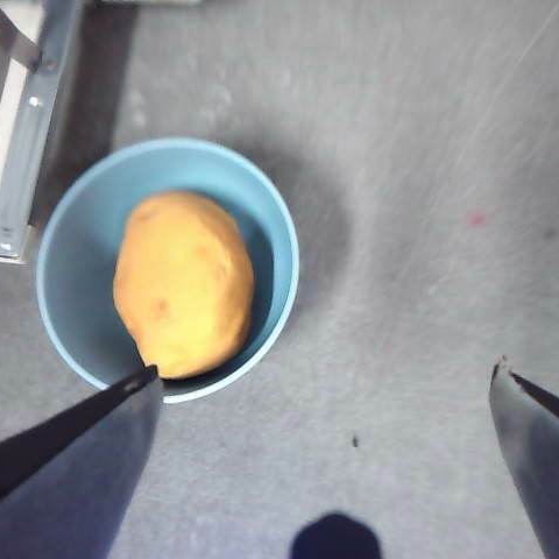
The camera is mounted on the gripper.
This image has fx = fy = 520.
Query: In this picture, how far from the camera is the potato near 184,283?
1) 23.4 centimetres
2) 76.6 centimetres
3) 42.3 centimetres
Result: 1
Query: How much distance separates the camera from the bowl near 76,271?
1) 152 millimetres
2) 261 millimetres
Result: 2
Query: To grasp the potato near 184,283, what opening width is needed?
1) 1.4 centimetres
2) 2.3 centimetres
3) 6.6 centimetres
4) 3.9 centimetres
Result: 3
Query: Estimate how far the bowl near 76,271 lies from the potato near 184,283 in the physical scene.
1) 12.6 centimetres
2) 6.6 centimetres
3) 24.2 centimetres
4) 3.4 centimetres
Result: 2
